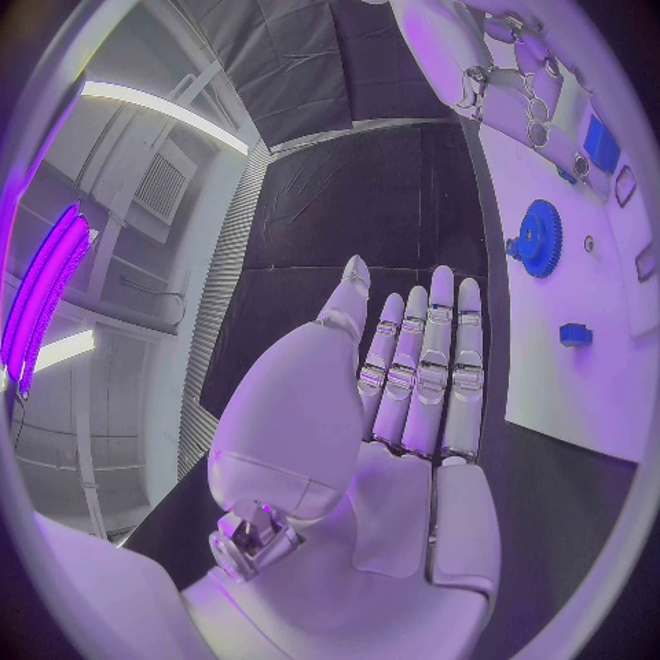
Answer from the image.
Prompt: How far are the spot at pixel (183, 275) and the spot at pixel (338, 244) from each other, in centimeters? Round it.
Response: 149 cm

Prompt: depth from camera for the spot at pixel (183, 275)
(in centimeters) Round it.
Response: 133 cm

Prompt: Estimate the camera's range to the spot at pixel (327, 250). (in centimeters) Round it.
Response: 79 cm

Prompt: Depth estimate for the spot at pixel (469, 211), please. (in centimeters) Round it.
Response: 57 cm

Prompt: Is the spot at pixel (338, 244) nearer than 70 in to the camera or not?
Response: yes

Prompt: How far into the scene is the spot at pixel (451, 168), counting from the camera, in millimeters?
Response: 616 mm

